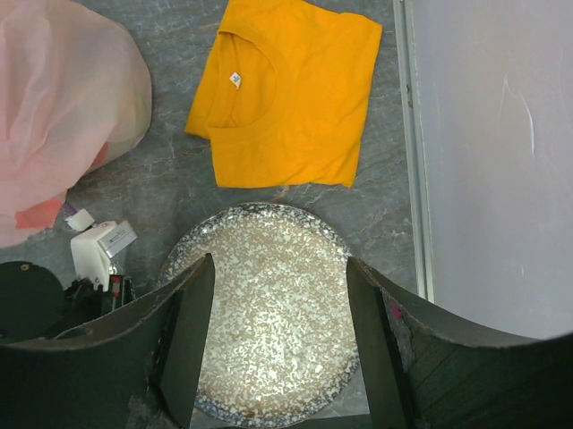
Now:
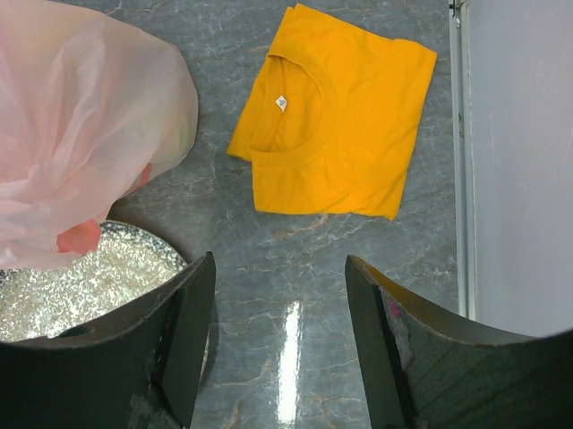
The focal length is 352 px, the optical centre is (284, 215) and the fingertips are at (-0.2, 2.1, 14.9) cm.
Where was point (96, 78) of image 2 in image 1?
[45, 55]
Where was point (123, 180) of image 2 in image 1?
[79, 157]
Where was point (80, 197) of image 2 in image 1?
[38, 177]
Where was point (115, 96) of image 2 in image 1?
[66, 74]
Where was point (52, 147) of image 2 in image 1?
[5, 126]
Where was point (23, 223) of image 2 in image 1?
out of view
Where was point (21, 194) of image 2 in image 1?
out of view
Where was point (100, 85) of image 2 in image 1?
[50, 62]
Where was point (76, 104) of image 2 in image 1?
[27, 81]
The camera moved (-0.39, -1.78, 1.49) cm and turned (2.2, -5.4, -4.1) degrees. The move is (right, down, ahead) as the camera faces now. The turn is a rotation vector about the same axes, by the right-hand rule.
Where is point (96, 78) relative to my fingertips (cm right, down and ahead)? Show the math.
Match in image 1: (45, 55)
Lens distortion: small
Without the rotation = (45, 55) rotated by (-2.2, 5.4, 4.1) degrees = (105, 65)
Parallax in y = 65 - 78 = -13 px
Pixels from centre = 65 - 215 = -150 px
Depth = (focal length * move down - pixels from centre * move ahead) / parallax = (352 * (-1.78) - (-150) * 1.49) / (-13) = (-626.56 - (-223.5)) / (-13) = -403.06 / (-13) = 31.0 cm
Right of the camera ≈ -16.8 cm
Down from the camera ≈ -12.3 cm
From the fingertips = (right, down, depth) - fingertips = (-16.8, -12.3, 31.0) - (-0.2, 2.1, 14.9) = (-16.6, -14.4, 16.1) cm
Would the fingertips close on that exact spot? no
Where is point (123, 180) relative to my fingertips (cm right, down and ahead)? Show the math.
Match in image 1: (79, 157)
Lens distortion: small
Without the rotation = (79, 157) rotated by (-2.2, 5.4, 4.1) degrees = (126, 161)
Parallax in y = 161 - 180 = -19 px
Pixels from centre = 161 - 215 = -54 px
Depth = (focal length * move down - pixels from centre * move ahead) / parallax = (352 * (-1.78) - (-54) * 1.49) / (-19) = (-626.56 - (-80.46)) / (-19) = -546.1 / (-19) = 28.7 cm
Right of the camera ≈ -13.3 cm
Down from the camera ≈ -2.9 cm
From the fingertips = (right, down, depth) - fingertips = (-13.3, -2.9, 28.7) - (-0.2, 2.1, 14.9) = (-13.1, -5.0, 13.8) cm
Would the fingertips close on that exact spot? no
